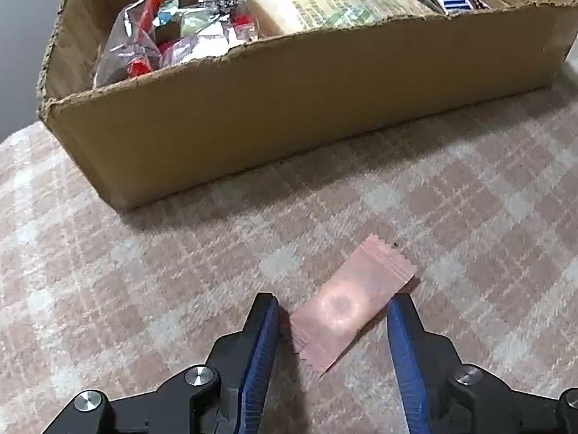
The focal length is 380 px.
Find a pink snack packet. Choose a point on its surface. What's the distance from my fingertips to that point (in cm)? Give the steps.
Where the fingertips would meet: at (333, 306), depth ≈ 13.1 cm
Pink snack packet: at (325, 326), depth ≈ 12.4 cm
Forward = object depth - fingertip depth = 12.4 - 13.1 = -0.7 cm
Right of the fingertips ≈ -0.3 cm
Down from the fingertips ≈ 0.5 cm
Distance = sqrt(forward^2 + right^2 + down^2) = sqrt((-0.7)^2 + (-0.3)^2 + 0.5^2) = 0.9 cm
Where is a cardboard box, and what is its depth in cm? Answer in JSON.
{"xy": [167, 131], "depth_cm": 11.7}
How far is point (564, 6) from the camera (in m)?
0.135
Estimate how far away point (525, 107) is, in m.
0.187
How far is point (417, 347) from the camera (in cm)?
9.1
